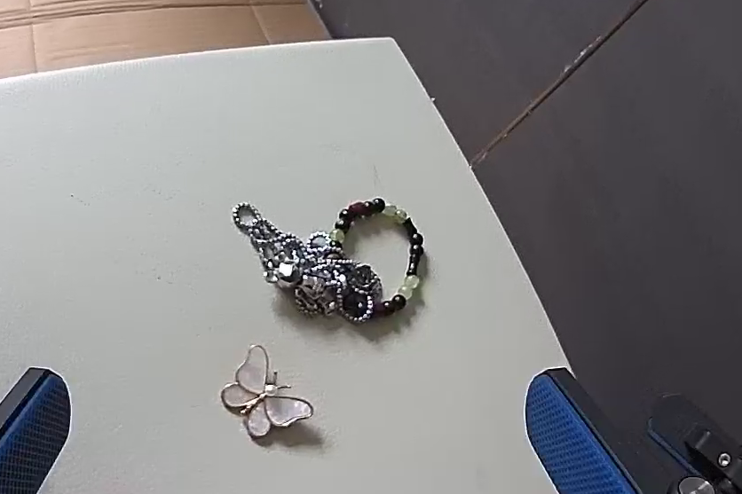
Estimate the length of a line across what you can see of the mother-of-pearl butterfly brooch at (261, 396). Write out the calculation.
Physical span ~ 3.3 cm
Endpoints: (238, 368), (285, 426)
Span in the image = sqrt((285 - 238)**2 + (426 - 368)**2) = 75 px
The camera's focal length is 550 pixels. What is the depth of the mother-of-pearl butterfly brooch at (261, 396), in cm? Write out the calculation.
Depth = focal length * physical span / span in the image = 550 * 3.3 / 75 = 24.2 cm
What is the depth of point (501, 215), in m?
0.750
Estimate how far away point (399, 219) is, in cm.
30.0
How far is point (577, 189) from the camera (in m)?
0.627
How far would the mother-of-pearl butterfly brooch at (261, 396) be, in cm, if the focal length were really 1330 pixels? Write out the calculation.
Depth = focal length * physical span / span in the image = 1330 * 3.3 / 75 = 58.5 cm
